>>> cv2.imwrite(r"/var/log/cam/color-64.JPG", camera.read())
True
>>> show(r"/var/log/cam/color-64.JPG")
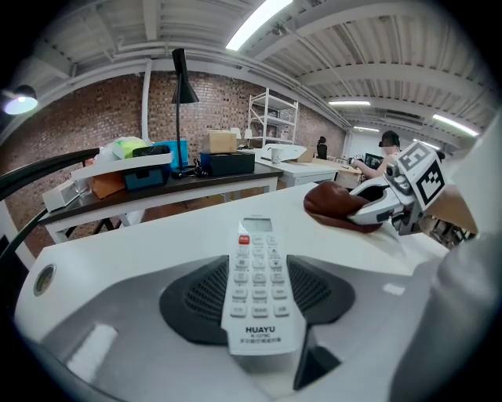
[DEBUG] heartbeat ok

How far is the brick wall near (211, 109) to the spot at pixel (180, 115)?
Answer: 0.64m.
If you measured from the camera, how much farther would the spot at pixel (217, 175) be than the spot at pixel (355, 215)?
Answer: 0.28m.
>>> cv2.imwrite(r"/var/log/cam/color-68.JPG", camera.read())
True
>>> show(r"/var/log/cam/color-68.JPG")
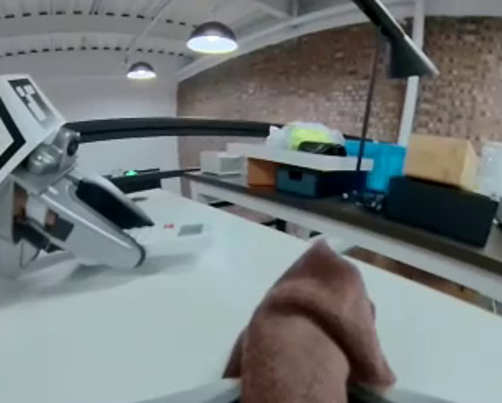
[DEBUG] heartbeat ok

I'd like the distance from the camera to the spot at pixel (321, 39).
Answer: 2.98m.
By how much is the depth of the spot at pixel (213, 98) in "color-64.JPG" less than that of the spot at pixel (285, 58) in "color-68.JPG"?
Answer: 1.59m.
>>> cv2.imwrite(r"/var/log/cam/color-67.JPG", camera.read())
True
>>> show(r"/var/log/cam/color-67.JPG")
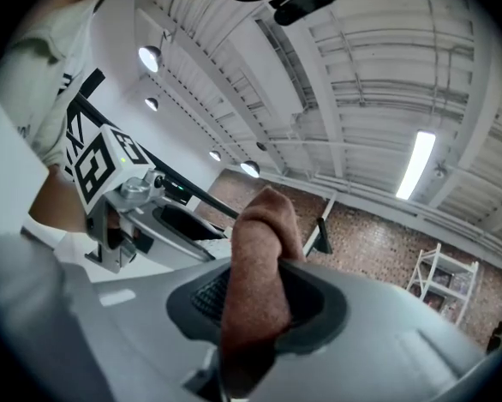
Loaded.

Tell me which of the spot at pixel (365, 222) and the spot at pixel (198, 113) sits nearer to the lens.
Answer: The spot at pixel (365, 222).
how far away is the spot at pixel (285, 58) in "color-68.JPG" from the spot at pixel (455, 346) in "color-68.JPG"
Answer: 4.06m.
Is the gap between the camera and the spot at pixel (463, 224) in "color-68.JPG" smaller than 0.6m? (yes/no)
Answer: Yes.
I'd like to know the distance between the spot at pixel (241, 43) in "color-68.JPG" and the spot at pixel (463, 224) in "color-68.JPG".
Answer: 4.59m.
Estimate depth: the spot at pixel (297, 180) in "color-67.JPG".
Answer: 3.50m.
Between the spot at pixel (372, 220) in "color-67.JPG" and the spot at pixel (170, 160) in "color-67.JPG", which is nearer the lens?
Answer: The spot at pixel (372, 220) in "color-67.JPG".
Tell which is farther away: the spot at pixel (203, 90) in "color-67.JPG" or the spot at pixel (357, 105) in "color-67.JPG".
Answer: The spot at pixel (203, 90) in "color-67.JPG".
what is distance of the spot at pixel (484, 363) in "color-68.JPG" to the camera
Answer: 0.09m.
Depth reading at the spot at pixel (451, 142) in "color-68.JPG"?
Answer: 0.36m.
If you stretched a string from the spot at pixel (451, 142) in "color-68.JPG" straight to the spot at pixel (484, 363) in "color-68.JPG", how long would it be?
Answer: 0.40m.
